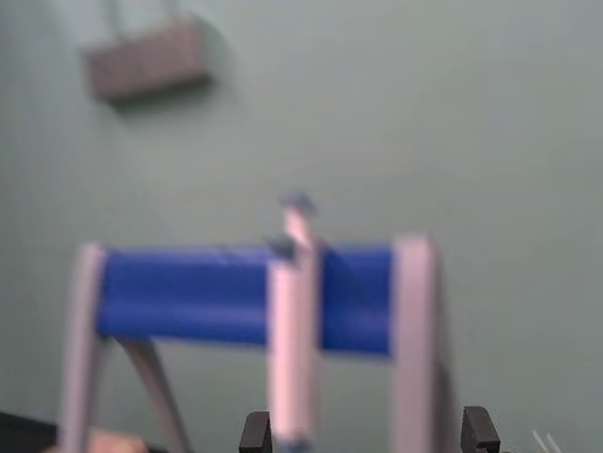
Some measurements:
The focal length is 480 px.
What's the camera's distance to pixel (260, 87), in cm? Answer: About 76.2 cm from the camera.
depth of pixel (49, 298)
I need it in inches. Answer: 44.7 in or so.
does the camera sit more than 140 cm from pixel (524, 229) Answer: No.
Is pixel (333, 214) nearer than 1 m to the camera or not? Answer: Yes.
